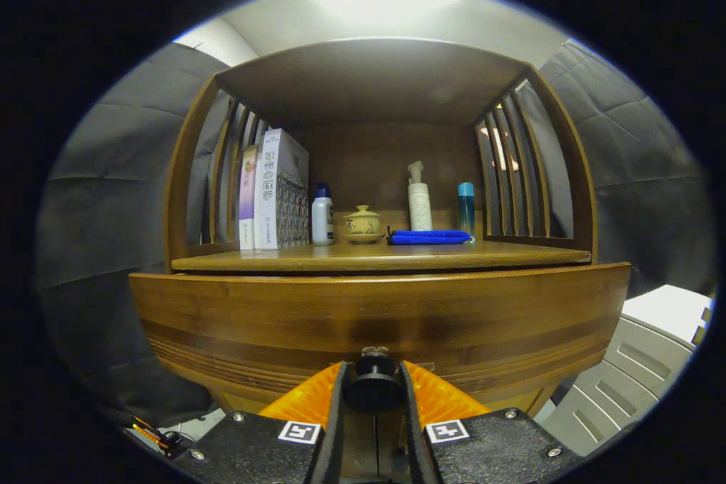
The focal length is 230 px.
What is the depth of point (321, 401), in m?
0.10
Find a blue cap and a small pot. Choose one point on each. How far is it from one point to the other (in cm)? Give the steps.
Blue cap: pixel (323, 191), depth ≈ 48.7 cm
Small pot: pixel (363, 222), depth ≈ 51.3 cm
Difference in the image plane ≈ 11.9 cm
Depth difference = 51.3 - 48.7 = 2.6 cm
Total distance = √(difference in the image plane² + depth difference²) = √(11.9² + 2.6²) = 12.2 cm
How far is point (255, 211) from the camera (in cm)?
38.7
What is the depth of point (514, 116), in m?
0.30
